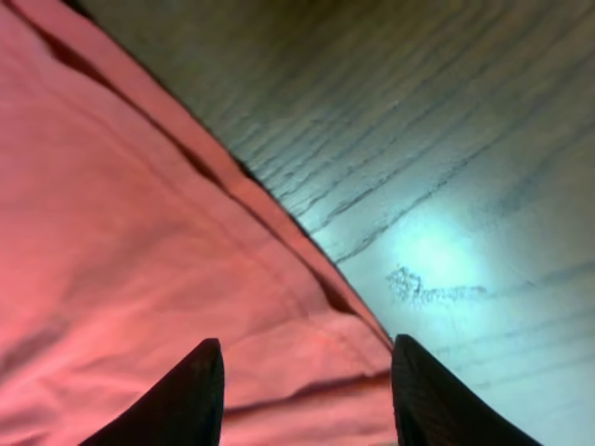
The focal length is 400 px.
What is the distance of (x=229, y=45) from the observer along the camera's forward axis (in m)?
0.124

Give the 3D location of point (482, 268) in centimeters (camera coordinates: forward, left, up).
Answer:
(15.4, -7.2, -1.7)

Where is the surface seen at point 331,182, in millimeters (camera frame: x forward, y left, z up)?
(143, -12, 14)

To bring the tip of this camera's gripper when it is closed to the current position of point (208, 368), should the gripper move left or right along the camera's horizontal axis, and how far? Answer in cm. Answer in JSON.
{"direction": "left", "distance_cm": 1.9}

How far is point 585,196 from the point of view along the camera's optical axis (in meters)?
0.134

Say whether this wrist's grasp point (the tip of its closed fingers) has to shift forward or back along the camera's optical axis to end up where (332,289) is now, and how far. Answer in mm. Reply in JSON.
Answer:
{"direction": "forward", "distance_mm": 73}

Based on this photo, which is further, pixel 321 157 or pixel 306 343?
pixel 306 343

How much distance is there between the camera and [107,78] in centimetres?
13.4

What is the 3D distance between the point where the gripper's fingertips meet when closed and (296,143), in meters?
0.075

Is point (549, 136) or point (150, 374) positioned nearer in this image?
point (549, 136)

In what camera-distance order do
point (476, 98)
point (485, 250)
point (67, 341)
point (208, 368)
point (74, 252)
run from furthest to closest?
point (67, 341) > point (74, 252) > point (485, 250) > point (476, 98) > point (208, 368)

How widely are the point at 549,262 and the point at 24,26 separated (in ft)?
0.652

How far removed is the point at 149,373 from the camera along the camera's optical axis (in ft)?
0.692

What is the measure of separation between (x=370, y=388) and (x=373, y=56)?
6.00 inches

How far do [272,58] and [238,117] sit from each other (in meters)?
0.022

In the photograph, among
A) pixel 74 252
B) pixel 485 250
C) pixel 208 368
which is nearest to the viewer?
pixel 208 368

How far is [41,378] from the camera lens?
22.4 centimetres

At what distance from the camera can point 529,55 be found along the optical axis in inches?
4.51

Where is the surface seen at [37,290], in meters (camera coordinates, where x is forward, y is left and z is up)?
(0.189, 0.121, -0.032)

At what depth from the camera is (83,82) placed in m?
0.135

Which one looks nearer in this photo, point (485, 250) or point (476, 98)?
point (476, 98)

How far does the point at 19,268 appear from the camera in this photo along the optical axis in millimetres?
183

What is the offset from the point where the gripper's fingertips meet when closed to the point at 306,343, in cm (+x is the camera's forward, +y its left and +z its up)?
(9.1, -0.3, -2.1)

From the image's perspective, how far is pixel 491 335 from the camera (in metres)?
0.170

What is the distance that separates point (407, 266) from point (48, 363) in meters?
0.195

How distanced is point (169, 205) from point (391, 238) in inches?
3.38

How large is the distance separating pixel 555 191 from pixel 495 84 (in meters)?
0.045
